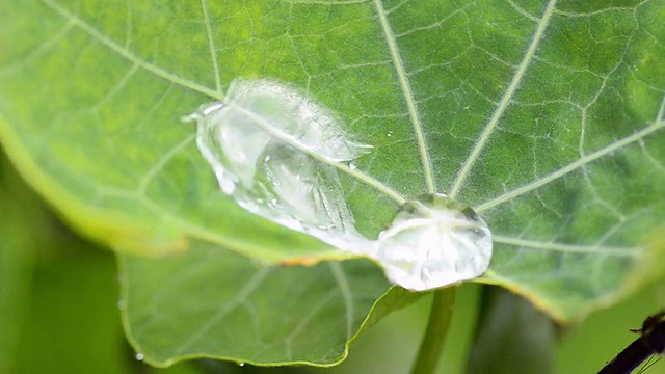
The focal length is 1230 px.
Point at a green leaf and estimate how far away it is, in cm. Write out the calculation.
Position in the image: (249, 306)
Edges: (121, 306), (411, 300)
Span in the image = sqrt((411 - 121)^2 + (306 - 300)^2) = 290 px
Actual span ≈ 2.8 cm
Distance = focal length * actual span / span in the image = 1230 * 2.8 / 290 = 11.9 cm
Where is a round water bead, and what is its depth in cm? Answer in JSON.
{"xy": [434, 244], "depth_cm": 9.8}
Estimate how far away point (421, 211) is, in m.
0.10
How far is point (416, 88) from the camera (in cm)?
9.8
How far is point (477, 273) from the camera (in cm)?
9.7
